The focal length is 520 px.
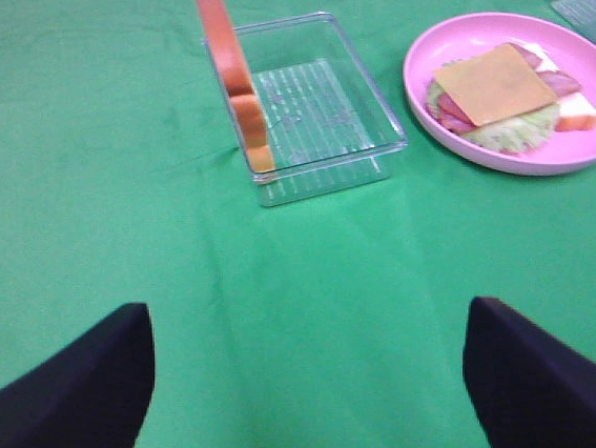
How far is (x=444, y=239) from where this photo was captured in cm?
42.0

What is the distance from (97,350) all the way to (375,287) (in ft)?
1.04

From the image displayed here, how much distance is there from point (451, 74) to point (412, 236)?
0.560 feet

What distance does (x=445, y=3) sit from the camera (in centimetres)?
60.7

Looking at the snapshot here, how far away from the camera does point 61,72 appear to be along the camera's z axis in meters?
0.54

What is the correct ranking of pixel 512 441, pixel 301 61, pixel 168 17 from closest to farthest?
pixel 512 441 < pixel 301 61 < pixel 168 17

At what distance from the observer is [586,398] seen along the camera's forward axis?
0.08 m

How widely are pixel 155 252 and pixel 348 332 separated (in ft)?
0.53

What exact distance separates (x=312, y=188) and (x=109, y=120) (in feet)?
0.69

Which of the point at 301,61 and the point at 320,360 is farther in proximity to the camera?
the point at 301,61

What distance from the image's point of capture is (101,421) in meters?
0.10

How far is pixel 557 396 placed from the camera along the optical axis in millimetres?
83

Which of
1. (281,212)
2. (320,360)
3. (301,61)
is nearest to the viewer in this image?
(320,360)

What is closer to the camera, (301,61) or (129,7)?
(301,61)

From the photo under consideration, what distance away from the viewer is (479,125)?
44.8 centimetres

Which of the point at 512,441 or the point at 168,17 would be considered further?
the point at 168,17

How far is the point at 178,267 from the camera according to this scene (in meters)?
0.41

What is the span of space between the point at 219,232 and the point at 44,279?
0.437 ft

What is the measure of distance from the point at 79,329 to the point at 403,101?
352mm

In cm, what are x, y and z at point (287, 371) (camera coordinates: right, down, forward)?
(-0.7, 10.0, 35.9)

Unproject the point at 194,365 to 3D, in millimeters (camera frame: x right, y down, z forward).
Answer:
(-70, 96, 362)

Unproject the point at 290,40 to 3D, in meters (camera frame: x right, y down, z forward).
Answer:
(-0.008, -0.189, 0.528)

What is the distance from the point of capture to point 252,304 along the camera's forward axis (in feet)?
1.27
